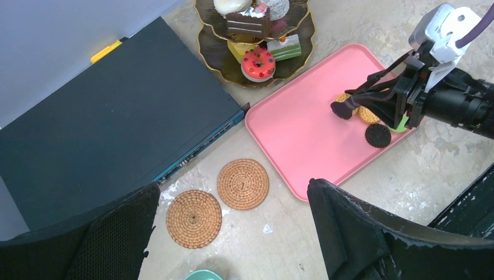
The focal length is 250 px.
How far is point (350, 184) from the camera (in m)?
0.473
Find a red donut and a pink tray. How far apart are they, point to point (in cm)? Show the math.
Red donut: at (258, 61), depth ≈ 48.9 cm
Pink tray: at (314, 146), depth ≈ 49.3 cm
Offset across the image ≈ 19.9 cm
Depth offset = 49.3 − 48.9 = 0.4 cm
Distance = √(offset across the image² + depth offset²) = √(19.9² + 0.4²) = 19.9 cm
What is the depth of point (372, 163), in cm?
48.0
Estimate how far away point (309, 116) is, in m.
0.507
